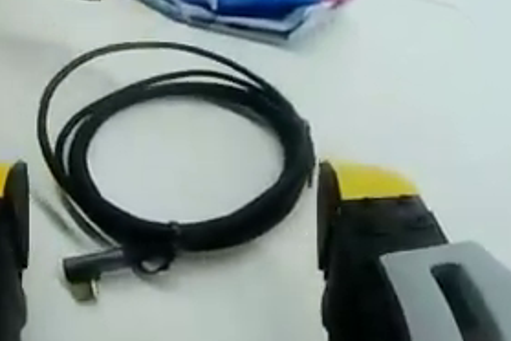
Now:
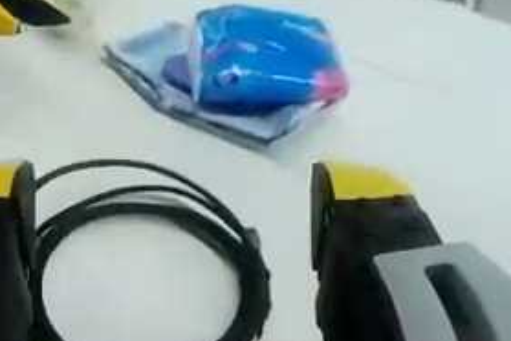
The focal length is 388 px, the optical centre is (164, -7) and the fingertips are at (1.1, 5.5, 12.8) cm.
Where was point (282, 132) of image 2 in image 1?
[298, 23]
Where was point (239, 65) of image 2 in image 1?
out of view
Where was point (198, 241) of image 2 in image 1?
[235, 113]
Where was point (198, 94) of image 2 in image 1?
[216, 1]
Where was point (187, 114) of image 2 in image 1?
[207, 20]
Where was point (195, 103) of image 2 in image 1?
[213, 12]
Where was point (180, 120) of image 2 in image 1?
[200, 26]
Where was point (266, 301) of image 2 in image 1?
[310, 152]
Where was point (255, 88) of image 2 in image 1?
out of view
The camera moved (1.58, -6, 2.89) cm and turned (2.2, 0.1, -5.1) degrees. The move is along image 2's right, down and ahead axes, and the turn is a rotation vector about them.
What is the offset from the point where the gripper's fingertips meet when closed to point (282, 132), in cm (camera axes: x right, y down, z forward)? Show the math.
In image 1: (298, 23)
Lens distortion: too large to triangulate
Depth ~ 27.2 cm
Right of the camera ~ 9.0 cm
Down from the camera ~ 10.5 cm
Offset = (right, down, depth) - fingertips = (9.0, 10.5, 27.2) - (1.1, 5.5, 12.8) = (7.9, 5.0, 14.4) cm
Would the fingertips close on that exact spot? no
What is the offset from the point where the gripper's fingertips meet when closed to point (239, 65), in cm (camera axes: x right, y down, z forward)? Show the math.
In image 1: out of view, so can't triangulate
Depth ~ 30.5 cm
Right of the camera = (x - centre x) * depth / focal length = (239 - 164) * 30.5 / 388 = 5.9 cm
Down from the camera = (y - centre y) * depth / focal length = (65 - (-7)) * 30.5 / 388 = 5.7 cm
Offset = (right, down, depth) - fingertips = (5.9, 5.7, 30.5) - (1.1, 5.5, 12.8) = (4.8, 0.2, 17.7) cm
Would the fingertips close on that exact spot? no
